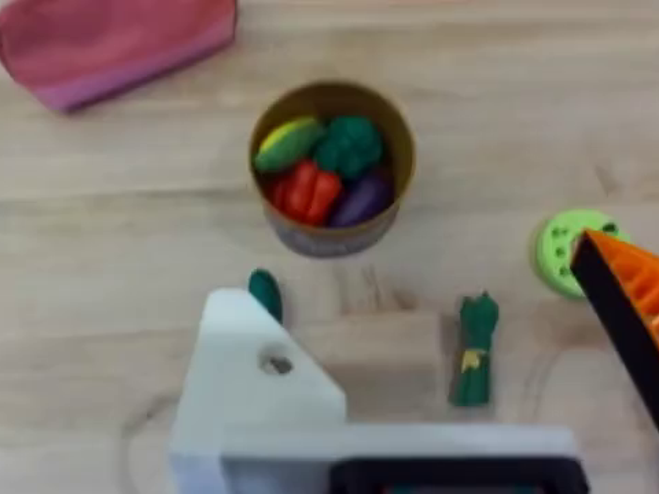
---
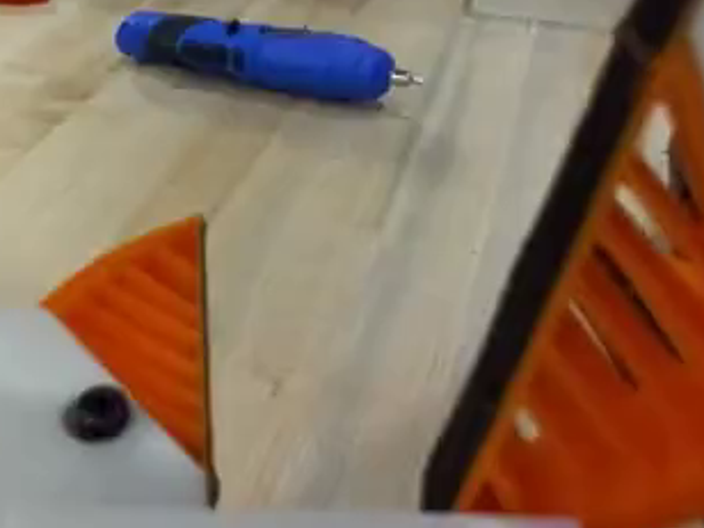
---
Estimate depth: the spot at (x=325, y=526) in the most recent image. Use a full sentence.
The camera is 93 mm from the spot at (x=325, y=526) in the most recent image.
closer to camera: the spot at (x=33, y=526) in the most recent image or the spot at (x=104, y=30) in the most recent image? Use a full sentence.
The spot at (x=33, y=526) in the most recent image is in front.
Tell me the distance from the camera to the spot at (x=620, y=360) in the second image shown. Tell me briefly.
Maybe 141 mm.
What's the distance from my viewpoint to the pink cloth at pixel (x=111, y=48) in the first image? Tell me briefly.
It's about 517 mm away.
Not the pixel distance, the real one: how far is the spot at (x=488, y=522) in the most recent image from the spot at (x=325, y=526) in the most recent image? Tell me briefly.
It's about 50 mm.
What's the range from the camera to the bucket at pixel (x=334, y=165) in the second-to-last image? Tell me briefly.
459 mm.
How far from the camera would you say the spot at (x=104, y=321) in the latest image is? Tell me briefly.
148 mm.
